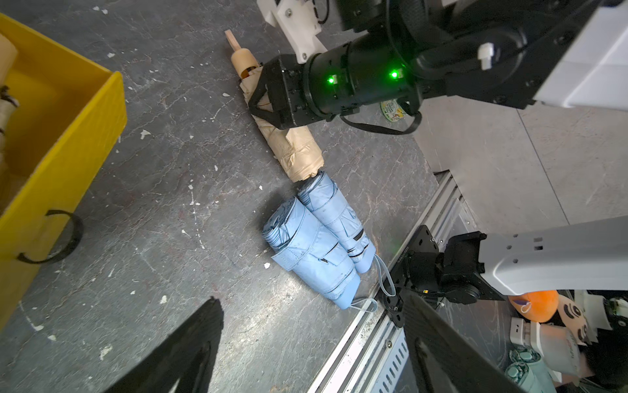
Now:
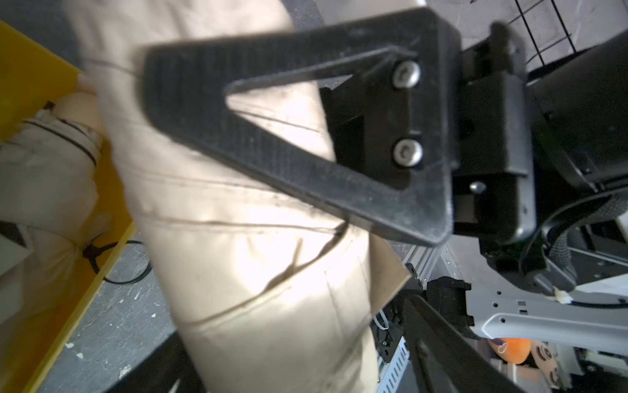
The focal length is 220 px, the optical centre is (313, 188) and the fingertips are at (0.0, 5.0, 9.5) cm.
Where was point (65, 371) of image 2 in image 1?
[38, 354]
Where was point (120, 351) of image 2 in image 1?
[98, 331]
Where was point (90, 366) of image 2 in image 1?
[65, 348]
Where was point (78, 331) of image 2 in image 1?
[46, 312]
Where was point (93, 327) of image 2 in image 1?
[64, 308]
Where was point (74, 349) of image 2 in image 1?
[45, 331]
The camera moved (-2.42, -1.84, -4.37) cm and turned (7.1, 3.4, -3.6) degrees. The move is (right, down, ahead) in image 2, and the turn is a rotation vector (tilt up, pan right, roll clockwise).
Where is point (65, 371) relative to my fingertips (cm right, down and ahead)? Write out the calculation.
In image 1: (38, 354)
Lens distortion: small
Corrected for the turn = (38, 354) rotated by (-7.1, -3.4, 3.6) degrees = (-47, 397)
Disparity in x = -47 - 65 = -112 px
Pixels from centre = -47 - 313 = -360 px
Depth = (focal length × move right - pixels from centre × move ahead) / disparity = (220 × (-2.42) - (-360) × (-4.37)) / (-112) = (-532.4 - 1573.2) / (-112) = -2105.6 / (-112) = 18.8 cm
Right of the camera ≈ -21.2 cm
Down from the camera ≈ 14.7 cm
From the fingertips = (right, down, depth) - fingertips = (-21.2, 14.7, 18.8) - (0.0, 5.0, 9.5) = (-21.2, 9.7, 9.3) cm
Is that point where the fingertips would close? no
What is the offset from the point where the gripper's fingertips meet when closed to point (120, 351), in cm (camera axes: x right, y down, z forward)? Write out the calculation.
In image 1: (98, 331)
Lens distortion: small
Corrected for the turn = (98, 331) rotated by (-7.1, -3.4, 3.6) degrees = (36, 368)
Disparity in x = 36 - 120 = -84 px
Pixels from centre = 36 - 313 = -277 px
Depth = (focal length × move right - pixels from centre × move ahead) / disparity = (220 × (-2.42) - (-277) × (-4.37)) / (-84) = (-532.4 - 1210.49) / (-84) = -1742.89 / (-84) = 20.7 cm
Right of the camera ≈ -18.2 cm
Down from the camera ≈ 14.4 cm
From the fingertips = (right, down, depth) - fingertips = (-18.2, 14.4, 20.7) - (0.0, 5.0, 9.5) = (-18.2, 9.4, 11.2) cm
Is that point where the fingertips would close? no
